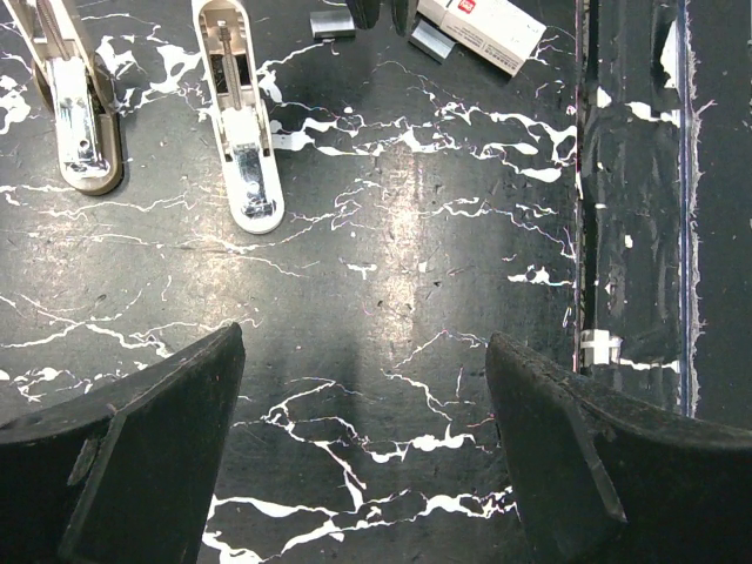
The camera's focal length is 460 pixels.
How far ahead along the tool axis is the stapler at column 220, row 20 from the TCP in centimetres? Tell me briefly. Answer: About 12.2 centimeters along the axis.
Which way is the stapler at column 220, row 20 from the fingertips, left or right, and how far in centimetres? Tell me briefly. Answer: Should be 6.0 centimeters to the left.
